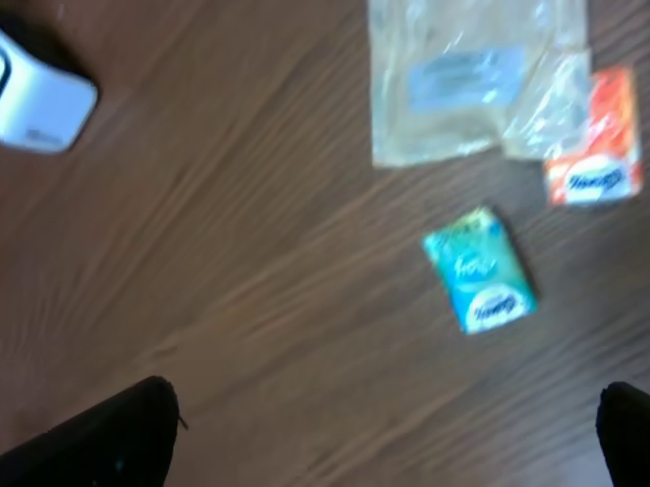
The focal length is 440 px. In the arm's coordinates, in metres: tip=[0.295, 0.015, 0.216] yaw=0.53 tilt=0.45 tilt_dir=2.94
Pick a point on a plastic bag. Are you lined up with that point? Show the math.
Plastic bag: at (480, 88)
Where the gripper would land: (497, 260)
Gap right in the image: about -0.014 m
Gap up in the image: about 0.104 m
Image right, in the arm's axes = (cos(yaw), sin(yaw)) = (cos(0.53), sin(0.53)) = (0.863, 0.506)
Image up, in the arm's axes = (-sin(yaw), cos(yaw)) = (-0.506, 0.863)
Move = gap right * image right + gap up * image up = -0.014 * (0.863, 0.506) + 0.104 * (-0.506, 0.863) = (-0.065, 0.083) m
Goal = tip + move = (0.295, 0.015) + (-0.065, 0.083) = (0.230, 0.098) m
Length of the move = sqrt((-0.065)^2 + 0.083^2) = 0.105 m
Lined up (within 0.02 m)? 0.105 >= 0.02, so no
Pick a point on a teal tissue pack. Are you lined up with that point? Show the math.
Teal tissue pack: at (470, 250)
Where the gripper would land: (497, 260)
Gap right in the image: about -0.017 m
Gap up in the image: about 0.005 m
Image right, in the arm's axes = (cos(yaw), sin(yaw)) = (cos(0.53), sin(0.53)) = (0.863, 0.506)
Image up, in the arm's axes = (-sin(yaw), cos(yaw)) = (-0.506, 0.863)
Move = gap right * image right + gap up * image up = -0.017 * (0.863, 0.506) + 0.005 * (-0.506, 0.863) = (-0.017, -0.004) m
Goal = tip + move = (0.295, 0.015) + (-0.017, -0.004) = (0.278, 0.011) m
Length of the move = sqrt((-0.017)^2 + (-0.004)^2) = 0.017 m
Lined up (within 0.02 m)? 0.017 < 0.02, so yes
